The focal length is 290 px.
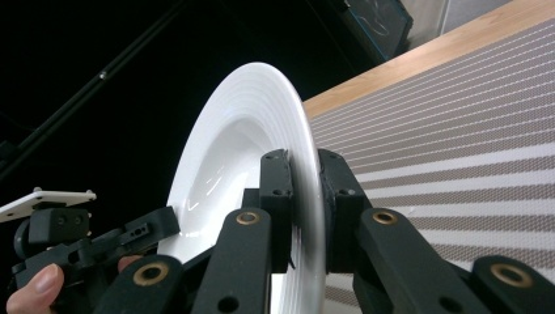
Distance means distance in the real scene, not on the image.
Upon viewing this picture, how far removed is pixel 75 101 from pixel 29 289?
38.22 inches

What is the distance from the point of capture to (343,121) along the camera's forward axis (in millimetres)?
421

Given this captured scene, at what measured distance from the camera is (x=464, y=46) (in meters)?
0.327

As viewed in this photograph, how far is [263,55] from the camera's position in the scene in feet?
4.819

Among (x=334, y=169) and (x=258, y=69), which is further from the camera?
(x=258, y=69)

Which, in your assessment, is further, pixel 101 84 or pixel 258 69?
pixel 101 84

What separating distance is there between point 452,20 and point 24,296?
2008 millimetres

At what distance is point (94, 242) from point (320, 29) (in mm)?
1352

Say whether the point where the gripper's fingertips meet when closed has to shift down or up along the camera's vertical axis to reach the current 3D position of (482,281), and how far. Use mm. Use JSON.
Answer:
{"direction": "down", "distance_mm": 17}

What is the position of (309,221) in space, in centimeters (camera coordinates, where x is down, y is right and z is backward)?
(1.9, 0.9, -8.1)

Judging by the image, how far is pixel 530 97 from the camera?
0.227 meters

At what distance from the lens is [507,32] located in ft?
0.959

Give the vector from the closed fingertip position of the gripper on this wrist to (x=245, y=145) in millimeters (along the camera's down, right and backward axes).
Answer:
(-14, -30, -81)

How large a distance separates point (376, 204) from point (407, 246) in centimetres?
22.6

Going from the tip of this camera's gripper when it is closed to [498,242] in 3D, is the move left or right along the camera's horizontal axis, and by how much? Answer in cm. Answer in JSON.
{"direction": "right", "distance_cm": 13.2}

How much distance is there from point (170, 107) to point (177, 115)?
0.140ft

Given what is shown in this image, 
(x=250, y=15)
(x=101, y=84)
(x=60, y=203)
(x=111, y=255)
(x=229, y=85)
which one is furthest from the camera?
(x=250, y=15)

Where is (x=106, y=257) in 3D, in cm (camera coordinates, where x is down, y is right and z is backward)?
(7.8, -13.2, -21.8)

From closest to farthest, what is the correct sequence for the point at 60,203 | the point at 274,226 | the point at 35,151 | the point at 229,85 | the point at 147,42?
the point at 274,226 < the point at 229,85 < the point at 60,203 < the point at 35,151 < the point at 147,42

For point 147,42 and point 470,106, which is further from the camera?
point 147,42

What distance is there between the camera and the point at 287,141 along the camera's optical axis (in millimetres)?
110

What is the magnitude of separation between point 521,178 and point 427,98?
14.6 centimetres

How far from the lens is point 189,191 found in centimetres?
23.6

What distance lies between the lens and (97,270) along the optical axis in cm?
22.0

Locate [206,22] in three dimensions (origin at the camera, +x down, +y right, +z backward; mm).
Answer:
(-649, -343, -1373)

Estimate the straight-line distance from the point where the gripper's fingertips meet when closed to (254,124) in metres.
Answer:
0.068

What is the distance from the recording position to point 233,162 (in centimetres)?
20.7
